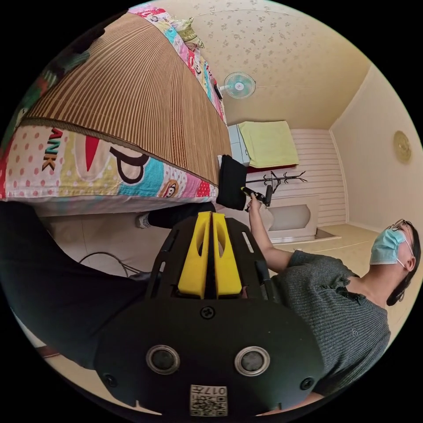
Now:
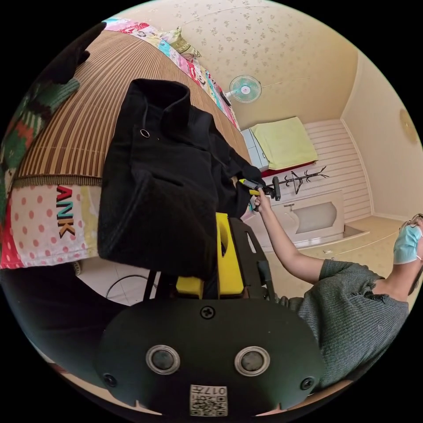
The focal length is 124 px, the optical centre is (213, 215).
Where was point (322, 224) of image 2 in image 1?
[295, 224]
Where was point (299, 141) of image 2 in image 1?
[283, 144]
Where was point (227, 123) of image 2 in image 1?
[214, 114]
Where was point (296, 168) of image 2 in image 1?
[276, 169]
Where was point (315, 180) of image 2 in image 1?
[293, 183]
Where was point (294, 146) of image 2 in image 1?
[277, 148]
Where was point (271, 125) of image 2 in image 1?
[258, 124]
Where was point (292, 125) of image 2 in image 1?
[279, 128]
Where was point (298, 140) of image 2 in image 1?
[282, 142]
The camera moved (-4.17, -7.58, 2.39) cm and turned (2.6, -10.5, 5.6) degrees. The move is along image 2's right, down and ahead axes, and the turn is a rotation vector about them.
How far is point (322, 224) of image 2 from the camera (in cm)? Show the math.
Match in image 1: (295, 224)
Lens distortion: too large to triangulate
Depth ≈ 221.0 cm
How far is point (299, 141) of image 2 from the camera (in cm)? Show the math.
Match in image 1: (283, 144)
Lens distortion: too large to triangulate
Depth ≈ 199.6 cm
